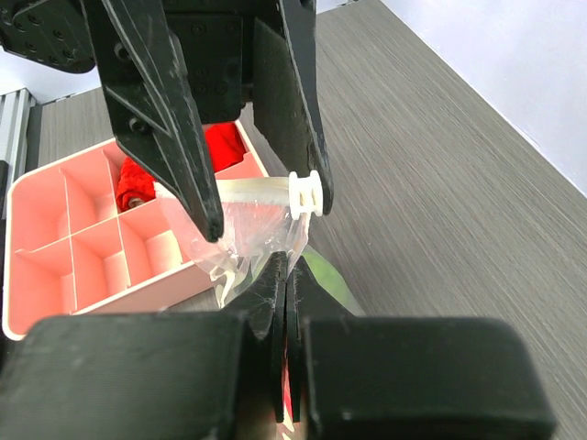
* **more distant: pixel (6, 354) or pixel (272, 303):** pixel (6, 354)
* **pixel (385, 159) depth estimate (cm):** 50
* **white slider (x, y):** (306, 192)
